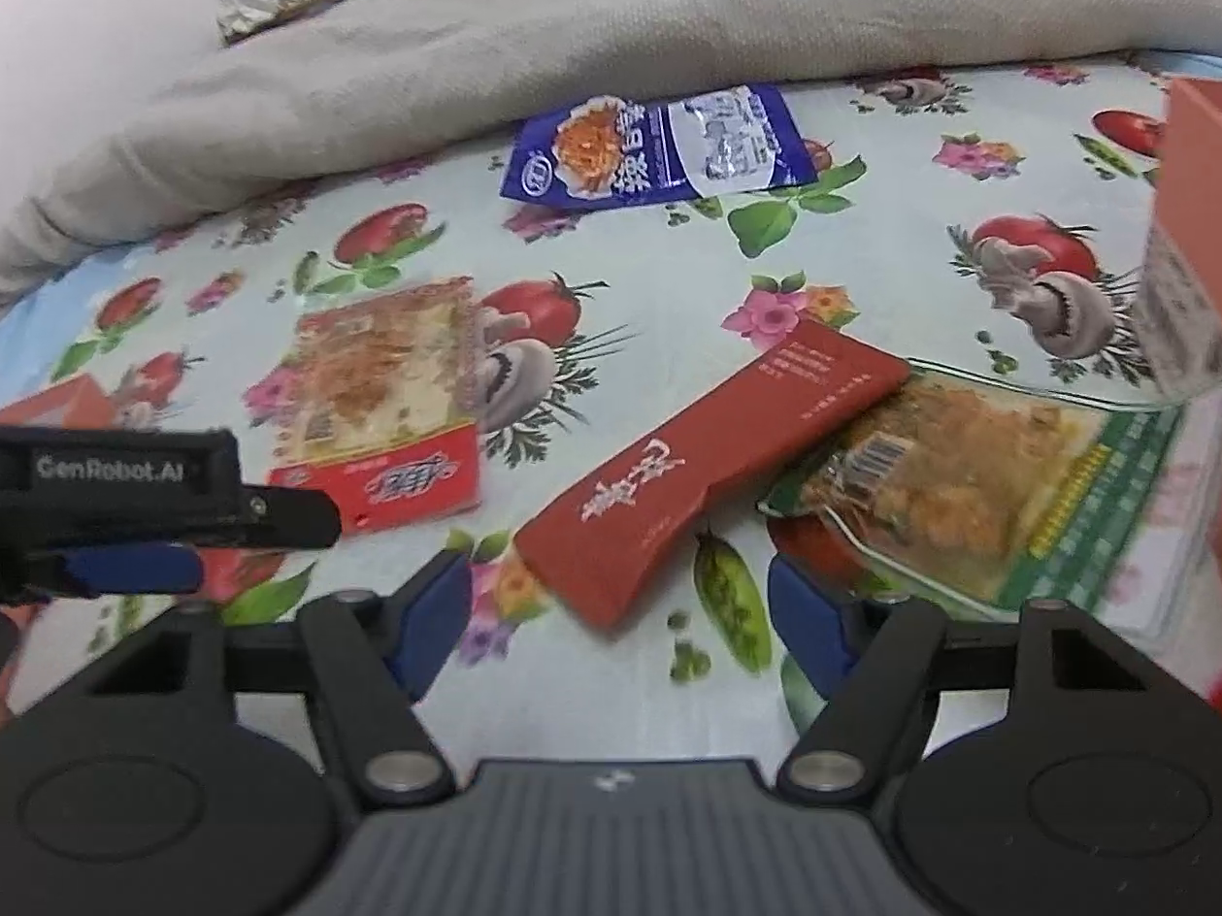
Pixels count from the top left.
When pixel columns are numbered from the left, which object has the smaller column index, the blue packet located at (603, 152) or the green packet located at (974, 494)?
a: the blue packet
b: the green packet
=> a
Would a robot be mistaken if it reported that the green packet located at (974, 494) appears left of the red packet located at (603, 538) in the camera image?
a: no
b: yes
=> b
Leaving out the nearer of the blue packet located at (603, 152) and the red packet located at (603, 538) to the camera, is the red packet located at (603, 538) the one left?
a: no
b: yes
=> a
Switching sharp focus from the blue packet located at (603, 152) to the red packet located at (603, 538), should the focus distance move nearer or farther?
a: nearer
b: farther
=> a
